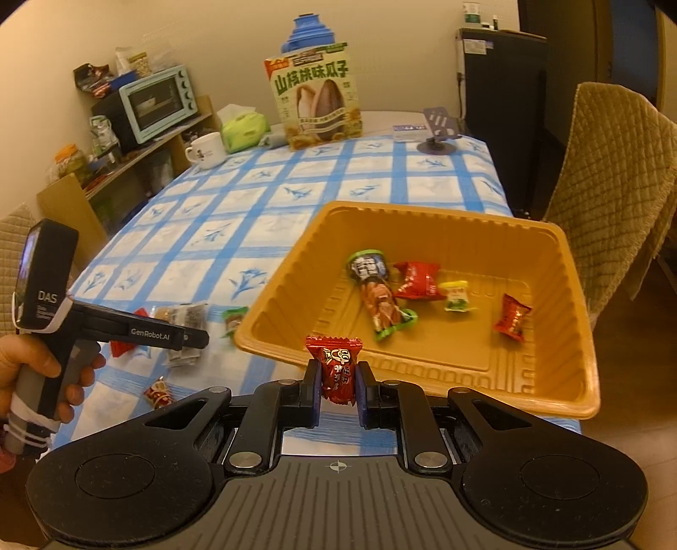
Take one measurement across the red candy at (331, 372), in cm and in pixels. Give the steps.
Real span ~ 2.9 cm
Endpoints: (330, 401), (334, 337)
Apparent span = sqrt((334 - 330)**2 + (401 - 337)**2) = 64 px
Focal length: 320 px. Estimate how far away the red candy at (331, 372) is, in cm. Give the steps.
Distance from the camera = focal length * real span / apparent span = 320 * 2.9 / 64 = 14.5 cm
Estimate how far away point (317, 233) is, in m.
0.331
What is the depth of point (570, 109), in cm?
186.1
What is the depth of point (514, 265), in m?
0.311
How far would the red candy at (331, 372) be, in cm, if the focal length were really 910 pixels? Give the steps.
Distance from the camera = focal length * real span / apparent span = 910 * 2.9 / 64 = 41.2 cm
